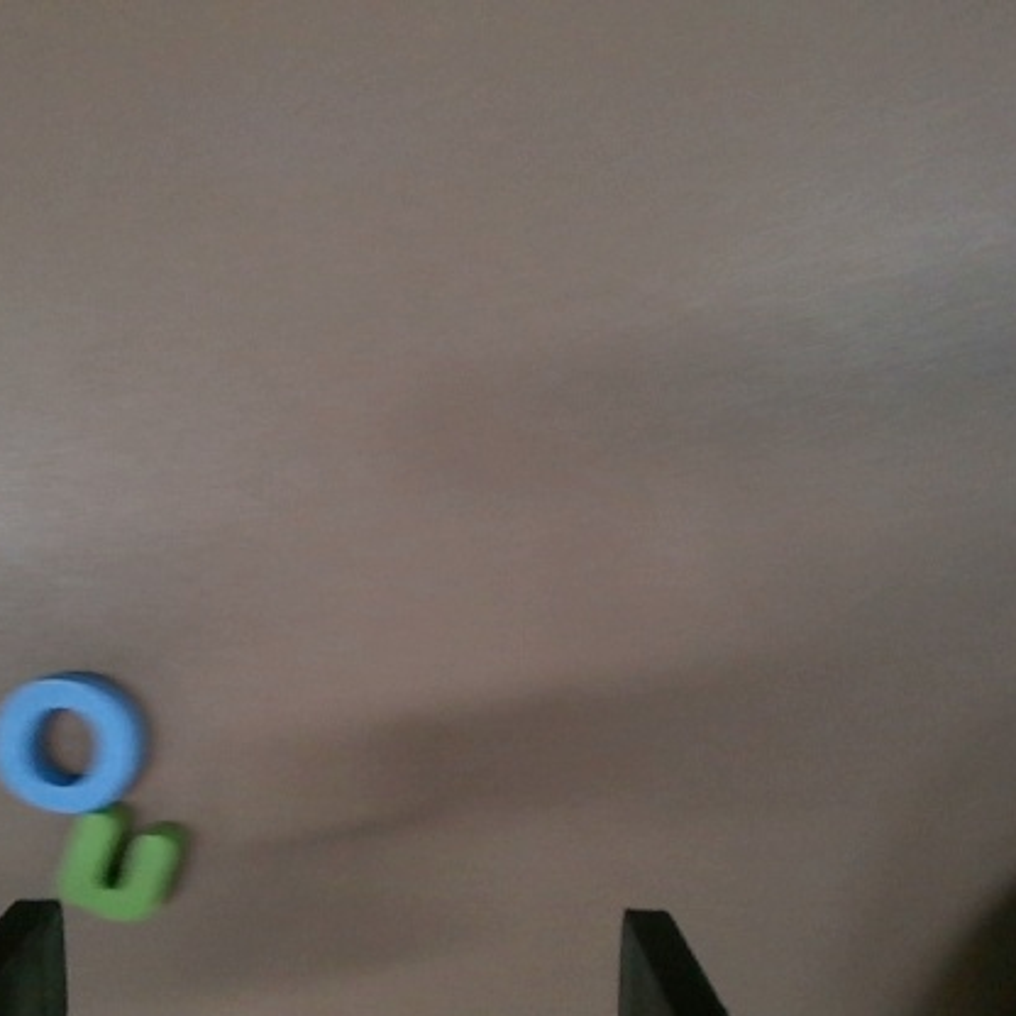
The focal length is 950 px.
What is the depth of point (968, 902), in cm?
22.5
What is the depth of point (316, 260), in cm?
21.1
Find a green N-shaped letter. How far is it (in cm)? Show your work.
Location: (116, 873)
Edges: (66, 846), (172, 882)
Apparent span = √((172 − 66)² + (882 − 846)²) = 112 px
Actual span ≈ 2.7 cm
Depth = focal length × actual span / apparent span = 950 × 2.7 / 112 = 22.9 cm
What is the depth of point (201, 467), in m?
0.218
